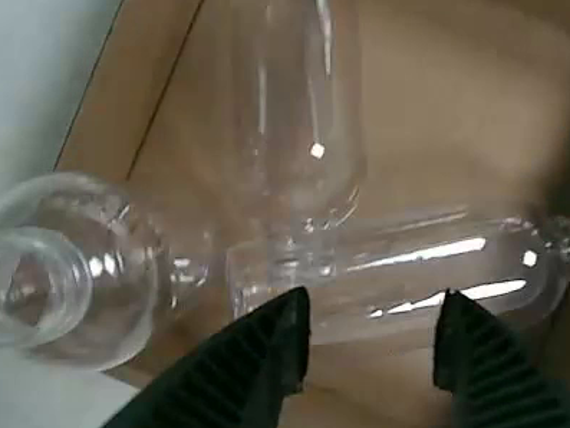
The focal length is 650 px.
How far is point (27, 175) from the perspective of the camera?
0.226 meters

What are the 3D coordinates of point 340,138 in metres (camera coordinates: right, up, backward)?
(0.019, 0.025, -0.219)

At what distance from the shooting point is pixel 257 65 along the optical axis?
0.223 meters

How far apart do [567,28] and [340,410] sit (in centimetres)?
14.8

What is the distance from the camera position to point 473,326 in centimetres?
12.0

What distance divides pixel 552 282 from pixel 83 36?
177 millimetres

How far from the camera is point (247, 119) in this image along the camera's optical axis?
0.729 feet

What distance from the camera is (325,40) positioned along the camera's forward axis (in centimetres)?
22.1

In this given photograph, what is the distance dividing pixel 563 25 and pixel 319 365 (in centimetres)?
14.1

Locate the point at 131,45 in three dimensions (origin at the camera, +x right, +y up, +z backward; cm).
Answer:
(-4.3, 4.8, -19.3)

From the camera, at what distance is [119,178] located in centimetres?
22.0

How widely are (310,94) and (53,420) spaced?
0.138m

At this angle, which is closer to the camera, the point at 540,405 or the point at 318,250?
the point at 540,405

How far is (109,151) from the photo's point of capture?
0.204 metres

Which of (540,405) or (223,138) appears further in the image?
(223,138)

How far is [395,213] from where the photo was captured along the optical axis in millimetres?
216

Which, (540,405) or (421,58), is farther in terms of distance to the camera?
(421,58)

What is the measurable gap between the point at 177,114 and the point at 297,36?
0.048 metres

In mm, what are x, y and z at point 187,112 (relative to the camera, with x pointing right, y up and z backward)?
(-32, 34, -224)

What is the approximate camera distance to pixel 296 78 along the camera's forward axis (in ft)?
0.726

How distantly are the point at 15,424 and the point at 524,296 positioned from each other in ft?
0.572
